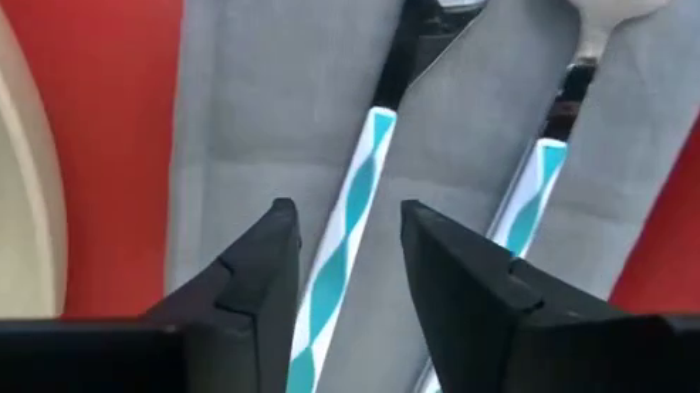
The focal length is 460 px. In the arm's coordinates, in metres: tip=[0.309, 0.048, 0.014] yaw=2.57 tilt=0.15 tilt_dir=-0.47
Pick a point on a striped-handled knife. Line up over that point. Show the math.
Striped-handled knife: pixel (364, 166)
Going straight down, the gripper lands at: (360, 199)
Gap right in the picture ≈ 0.001 m
Gap up in the picture ≈ 0.008 m
Picture right, in the arm's axes = (cos(yaw), sin(yaw)) = (cos(2.57), sin(2.57)) = (-0.841, 0.541)
Picture up, in the arm's axes = (-sin(yaw), cos(yaw)) = (-0.541, -0.841)
Move = gap right × picture right + gap up × picture up = 0.001 × (-0.841, 0.541) + 0.008 × (-0.541, -0.841) = (-0.005, -0.006) m
Target = tip + move = (0.309, 0.048) + (-0.005, -0.006) = (0.304, 0.042) m
Length of the move = √((-0.005)² + (-0.006)²) = 0.008 m
Lined up before moving (within 0.02 m)? 0.008 < 0.02, so yes
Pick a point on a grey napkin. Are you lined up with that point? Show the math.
Grey napkin: pixel (263, 51)
Going straight down, the gripper lands at: (360, 199)
Gap right in the picture ≈ -0.024 m
Gap up in the picture ≈ 0.036 m
Picture right, in the arm's axes = (cos(yaw), sin(yaw)) = (cos(2.57), sin(2.57)) = (-0.841, 0.541)
Picture up, in the arm's axes = (-sin(yaw), cos(yaw)) = (-0.541, -0.841)
Move = gap right × picture right + gap up × picture up = -0.024 × (-0.841, 0.541) + 0.036 × (-0.541, -0.841) = (0.001, -0.043) m
Target = tip + move = (0.309, 0.048) + (0.001, -0.043) = (0.310, 0.005) m
Length of the move = √(0.001² + (-0.043)²) = 0.043 m
Lined up (within 0.02 m)? 0.043 ≥ 0.02, so no
